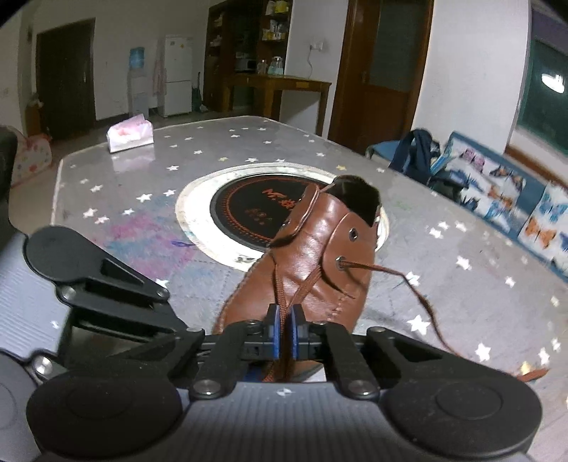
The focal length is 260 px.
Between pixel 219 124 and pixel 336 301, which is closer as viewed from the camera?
pixel 336 301

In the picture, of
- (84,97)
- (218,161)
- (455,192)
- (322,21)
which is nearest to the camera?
(218,161)

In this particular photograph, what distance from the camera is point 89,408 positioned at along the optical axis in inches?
1.46

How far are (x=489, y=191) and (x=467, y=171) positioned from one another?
19.2cm

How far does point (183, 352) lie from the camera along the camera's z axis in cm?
7.3

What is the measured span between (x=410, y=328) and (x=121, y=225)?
372mm

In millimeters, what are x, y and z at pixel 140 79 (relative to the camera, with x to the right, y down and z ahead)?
(-2273, -2633, 3108)

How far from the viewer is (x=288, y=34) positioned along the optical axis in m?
2.277

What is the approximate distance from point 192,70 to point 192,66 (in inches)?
3.05

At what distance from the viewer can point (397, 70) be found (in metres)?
1.834

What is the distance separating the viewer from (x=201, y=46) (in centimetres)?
333.7

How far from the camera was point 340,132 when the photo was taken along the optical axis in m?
2.435

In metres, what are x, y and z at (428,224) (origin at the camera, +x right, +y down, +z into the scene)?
(0.244, -0.037, 0.399)

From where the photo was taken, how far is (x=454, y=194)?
1287mm

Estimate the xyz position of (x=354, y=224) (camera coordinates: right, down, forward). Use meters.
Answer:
(0.059, -0.019, 0.218)

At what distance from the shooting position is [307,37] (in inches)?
83.28

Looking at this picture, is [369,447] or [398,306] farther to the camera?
[398,306]

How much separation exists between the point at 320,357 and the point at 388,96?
256.7 centimetres

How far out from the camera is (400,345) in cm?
7.8

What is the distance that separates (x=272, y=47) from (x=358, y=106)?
1.417 metres

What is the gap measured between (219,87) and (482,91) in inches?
143.54

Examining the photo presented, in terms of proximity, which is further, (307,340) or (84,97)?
(84,97)

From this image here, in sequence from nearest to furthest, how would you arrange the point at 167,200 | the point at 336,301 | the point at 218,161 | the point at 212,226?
1. the point at 336,301
2. the point at 212,226
3. the point at 167,200
4. the point at 218,161
